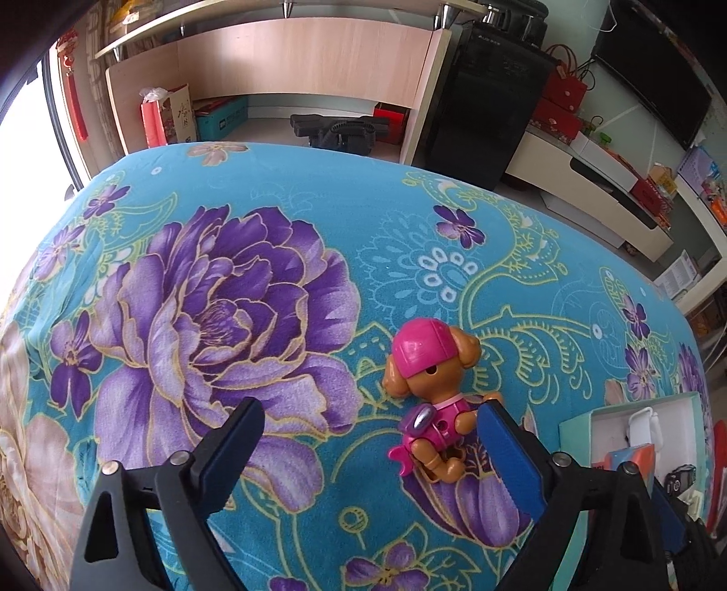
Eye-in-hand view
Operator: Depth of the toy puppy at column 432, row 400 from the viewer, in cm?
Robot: 12.5cm.
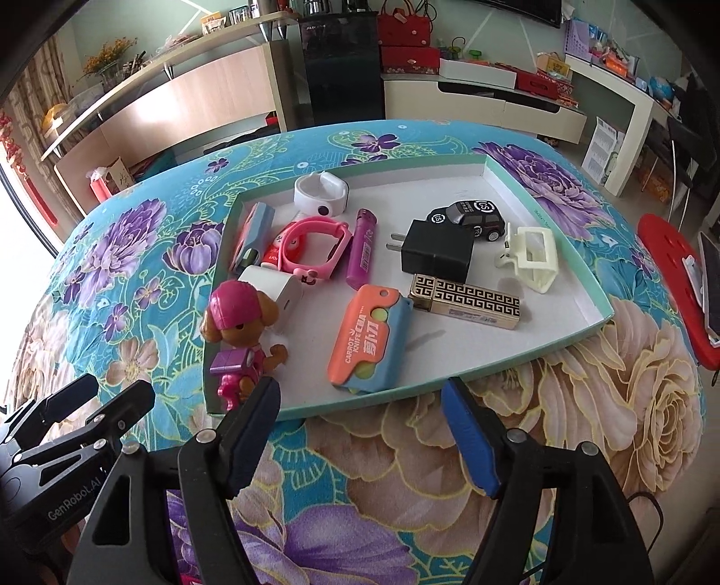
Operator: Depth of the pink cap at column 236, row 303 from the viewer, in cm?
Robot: 14.2cm.
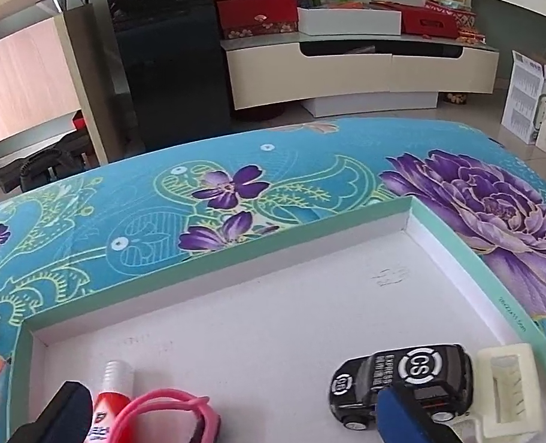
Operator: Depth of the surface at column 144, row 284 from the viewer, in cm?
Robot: 21.6cm.
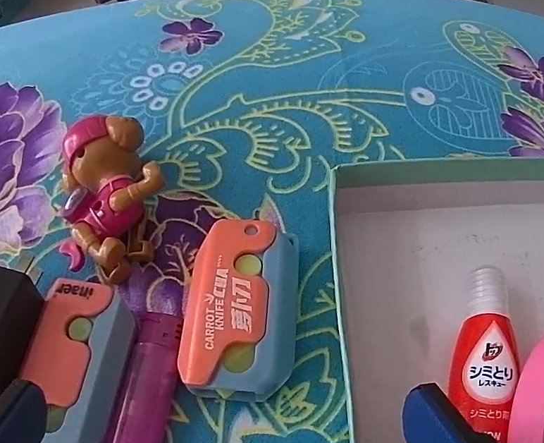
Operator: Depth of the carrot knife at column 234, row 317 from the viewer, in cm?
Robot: 15.1cm.
